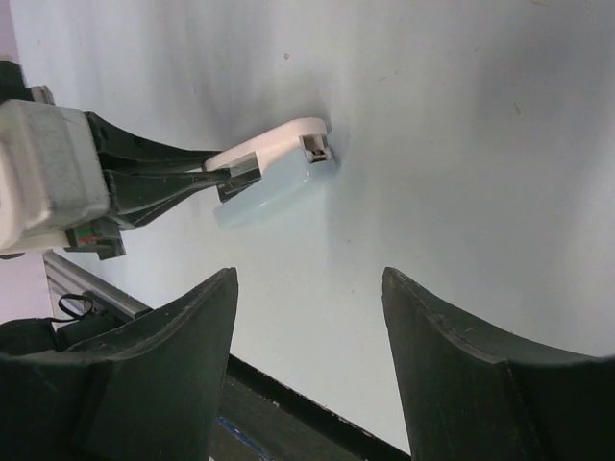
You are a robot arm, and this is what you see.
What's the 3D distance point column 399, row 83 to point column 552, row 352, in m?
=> Approx. 0.164 m
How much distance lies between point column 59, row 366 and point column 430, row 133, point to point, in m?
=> Approx. 0.184 m
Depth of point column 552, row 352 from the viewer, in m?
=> Approx. 0.067 m
